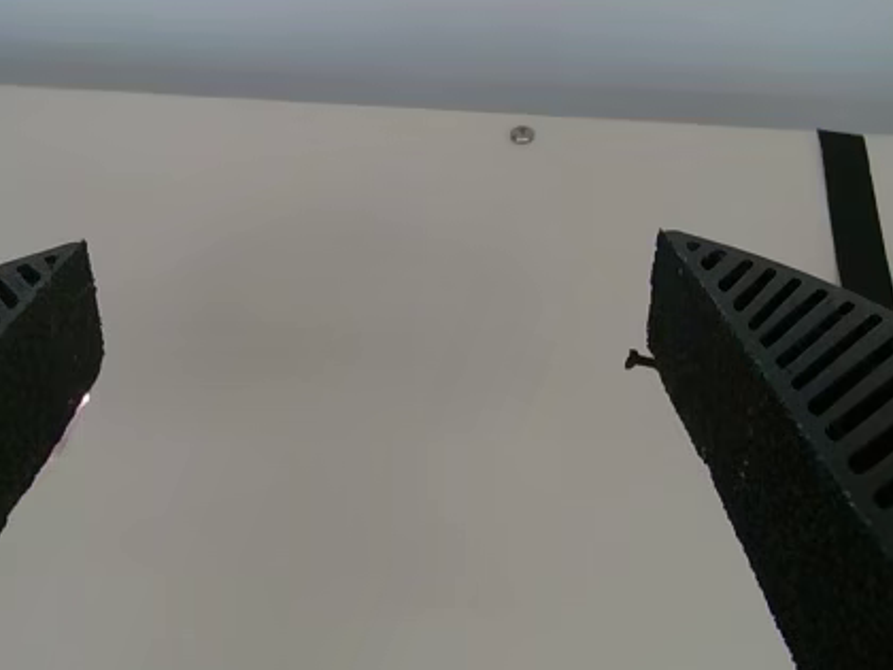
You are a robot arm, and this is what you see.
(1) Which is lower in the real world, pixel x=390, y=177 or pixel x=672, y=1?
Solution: pixel x=390, y=177
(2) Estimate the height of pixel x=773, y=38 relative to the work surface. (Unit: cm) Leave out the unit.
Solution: 2.6
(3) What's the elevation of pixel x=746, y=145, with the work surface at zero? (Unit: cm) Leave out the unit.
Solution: 0.0
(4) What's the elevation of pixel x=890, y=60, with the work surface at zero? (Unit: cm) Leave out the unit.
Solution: 1.6
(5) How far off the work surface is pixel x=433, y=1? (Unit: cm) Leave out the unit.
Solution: 4.4
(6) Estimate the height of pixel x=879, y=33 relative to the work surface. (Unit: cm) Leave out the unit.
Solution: 3.3
